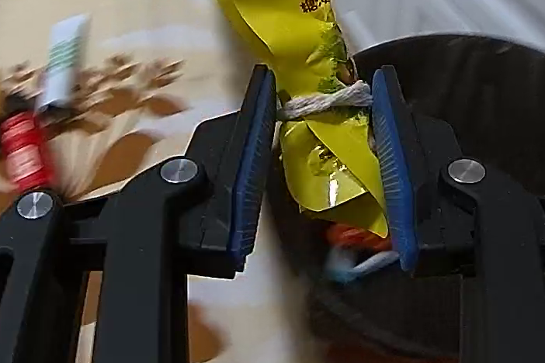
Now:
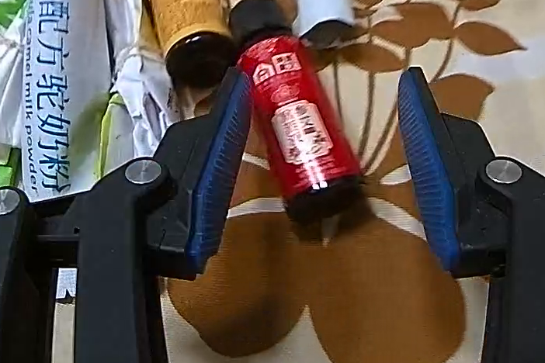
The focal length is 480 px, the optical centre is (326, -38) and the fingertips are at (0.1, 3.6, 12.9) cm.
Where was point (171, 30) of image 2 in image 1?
out of view
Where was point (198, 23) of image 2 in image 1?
out of view
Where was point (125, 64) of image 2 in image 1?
out of view
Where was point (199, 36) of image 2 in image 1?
out of view
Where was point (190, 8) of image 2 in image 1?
out of view
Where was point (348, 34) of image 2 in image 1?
[72, 114]
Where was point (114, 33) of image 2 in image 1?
out of view
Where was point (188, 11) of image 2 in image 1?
out of view
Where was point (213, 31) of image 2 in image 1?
out of view
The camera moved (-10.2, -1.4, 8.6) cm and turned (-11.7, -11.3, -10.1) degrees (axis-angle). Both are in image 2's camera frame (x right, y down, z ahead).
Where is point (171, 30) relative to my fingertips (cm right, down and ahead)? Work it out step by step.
In image 1: out of view, so can't triangulate
Depth: about 14.1 cm
Right of the camera: about -4.8 cm
Down from the camera: about 2.1 cm
Offset = (right, down, depth) - fingertips = (-4.8, 2.1, 14.1) - (0.1, 3.6, 12.9) = (-4.9, -1.5, 1.2) cm
Between the fingers? no
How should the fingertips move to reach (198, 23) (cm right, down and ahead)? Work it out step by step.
In image 1: out of view, so can't triangulate
Depth: about 14.2 cm
Right of the camera = (x - centre x) * depth / focal length = (198 - 326) * 14.2 / 480 = -3.8 cm
Down from the camera = (y - centre y) * depth / focal length = (23 - (-38)) * 14.2 / 480 = 1.8 cm
Offset = (right, down, depth) - fingertips = (-3.8, 1.8, 14.2) - (0.1, 3.6, 12.9) = (-3.9, -1.8, 1.3) cm
Between the fingers? no
